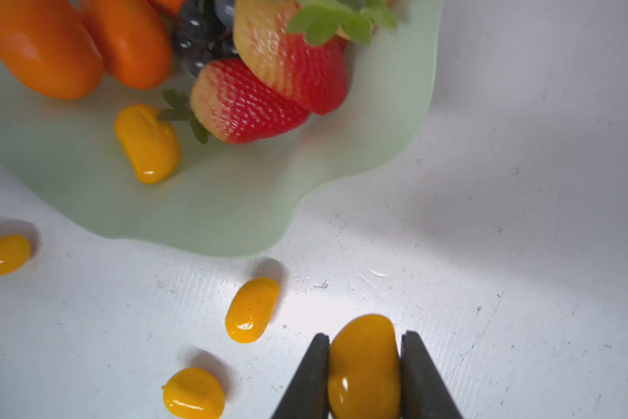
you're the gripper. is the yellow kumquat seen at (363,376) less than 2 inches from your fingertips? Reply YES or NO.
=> YES.
